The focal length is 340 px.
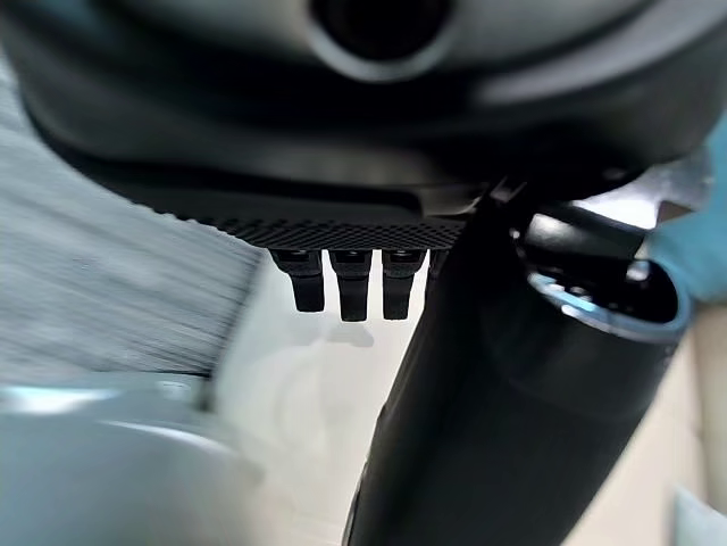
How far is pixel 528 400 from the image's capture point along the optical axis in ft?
0.176

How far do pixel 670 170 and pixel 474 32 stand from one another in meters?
0.039

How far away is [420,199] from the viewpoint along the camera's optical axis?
0.203 ft

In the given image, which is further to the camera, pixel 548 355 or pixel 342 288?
pixel 342 288

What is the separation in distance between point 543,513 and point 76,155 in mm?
99

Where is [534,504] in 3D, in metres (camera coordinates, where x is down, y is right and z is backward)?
(0.039, 0.027, -0.061)

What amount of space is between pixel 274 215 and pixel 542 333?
2.12 inches

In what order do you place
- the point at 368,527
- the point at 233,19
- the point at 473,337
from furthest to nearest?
the point at 368,527 → the point at 473,337 → the point at 233,19

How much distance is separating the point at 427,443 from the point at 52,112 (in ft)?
0.259

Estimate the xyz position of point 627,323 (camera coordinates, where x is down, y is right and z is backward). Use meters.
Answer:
(0.005, 0.034, -0.047)

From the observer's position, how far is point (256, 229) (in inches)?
3.14

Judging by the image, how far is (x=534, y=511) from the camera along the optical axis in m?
0.062

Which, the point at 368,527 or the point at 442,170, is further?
the point at 368,527

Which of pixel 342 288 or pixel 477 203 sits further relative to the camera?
pixel 342 288

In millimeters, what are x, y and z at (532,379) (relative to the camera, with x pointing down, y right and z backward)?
(14, 23, -52)

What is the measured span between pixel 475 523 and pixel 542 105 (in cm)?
7.2

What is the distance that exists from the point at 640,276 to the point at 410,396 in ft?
0.148

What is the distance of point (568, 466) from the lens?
0.057 metres

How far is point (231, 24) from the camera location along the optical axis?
1.48 inches

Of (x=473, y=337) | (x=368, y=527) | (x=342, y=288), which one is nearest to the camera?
(x=473, y=337)

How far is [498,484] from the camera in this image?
61 millimetres

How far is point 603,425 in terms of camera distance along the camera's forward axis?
0.174 ft

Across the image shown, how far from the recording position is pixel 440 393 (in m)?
0.063
